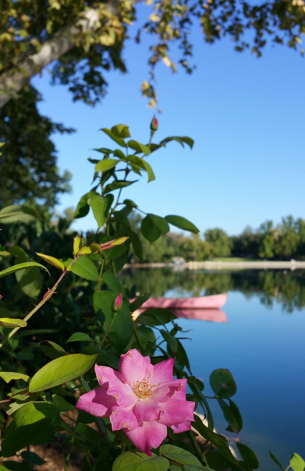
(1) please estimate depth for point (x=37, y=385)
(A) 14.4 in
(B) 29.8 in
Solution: A
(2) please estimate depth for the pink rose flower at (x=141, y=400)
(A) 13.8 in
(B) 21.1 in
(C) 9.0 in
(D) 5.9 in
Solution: A
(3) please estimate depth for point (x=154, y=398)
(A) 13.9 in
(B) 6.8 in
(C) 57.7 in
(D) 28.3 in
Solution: A
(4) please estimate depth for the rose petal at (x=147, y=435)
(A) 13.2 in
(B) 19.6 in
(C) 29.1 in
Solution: A
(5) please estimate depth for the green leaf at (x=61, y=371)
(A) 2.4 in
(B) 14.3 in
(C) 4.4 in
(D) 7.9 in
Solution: B
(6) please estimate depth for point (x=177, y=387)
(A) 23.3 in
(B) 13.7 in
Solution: B
